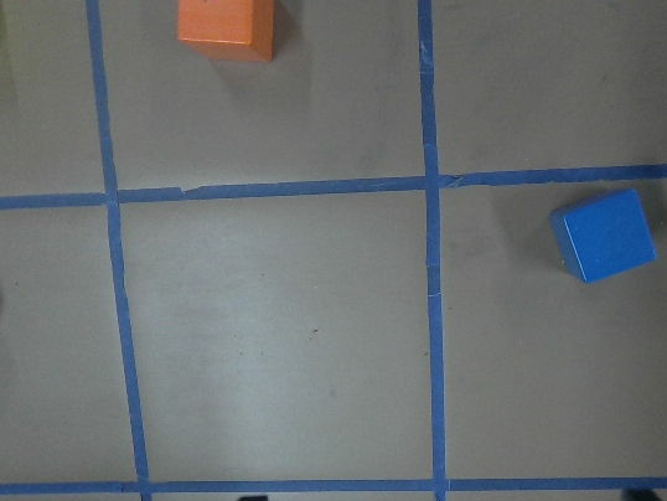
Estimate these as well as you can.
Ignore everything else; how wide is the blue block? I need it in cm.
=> 5.7 cm
